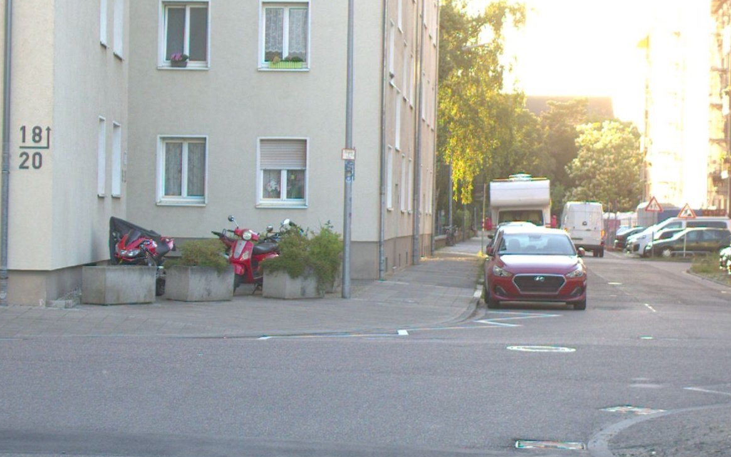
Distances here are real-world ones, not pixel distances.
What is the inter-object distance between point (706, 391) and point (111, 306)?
14966 mm

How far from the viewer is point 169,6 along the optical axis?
49.0 metres

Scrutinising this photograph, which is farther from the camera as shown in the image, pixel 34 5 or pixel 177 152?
pixel 177 152

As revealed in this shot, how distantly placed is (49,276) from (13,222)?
979 mm

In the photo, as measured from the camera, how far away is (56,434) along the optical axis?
14826mm

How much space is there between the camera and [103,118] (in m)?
36.2

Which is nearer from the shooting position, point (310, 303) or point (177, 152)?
point (310, 303)

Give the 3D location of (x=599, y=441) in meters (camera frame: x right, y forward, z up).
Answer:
(1.76, 16.15, -1.58)

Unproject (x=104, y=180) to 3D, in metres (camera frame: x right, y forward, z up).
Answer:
(-4.45, 36.47, 0.81)

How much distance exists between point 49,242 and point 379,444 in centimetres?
1784

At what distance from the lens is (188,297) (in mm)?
35368

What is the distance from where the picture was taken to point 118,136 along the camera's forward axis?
39.7 m

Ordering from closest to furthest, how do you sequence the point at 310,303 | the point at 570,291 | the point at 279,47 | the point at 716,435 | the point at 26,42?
the point at 716,435
the point at 26,42
the point at 310,303
the point at 570,291
the point at 279,47

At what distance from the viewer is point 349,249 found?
40.6m

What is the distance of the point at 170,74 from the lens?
48998mm

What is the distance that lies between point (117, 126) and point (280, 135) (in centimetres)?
1065

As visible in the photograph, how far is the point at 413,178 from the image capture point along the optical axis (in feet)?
178

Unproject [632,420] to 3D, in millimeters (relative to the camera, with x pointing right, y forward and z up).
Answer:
(2177, 17524, -1548)

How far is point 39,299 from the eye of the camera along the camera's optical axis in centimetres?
3239

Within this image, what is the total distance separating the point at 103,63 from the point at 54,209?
4.53 metres

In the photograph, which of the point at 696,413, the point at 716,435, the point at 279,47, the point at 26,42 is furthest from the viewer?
the point at 279,47

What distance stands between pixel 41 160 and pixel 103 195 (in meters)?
4.18

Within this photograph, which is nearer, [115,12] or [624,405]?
[624,405]
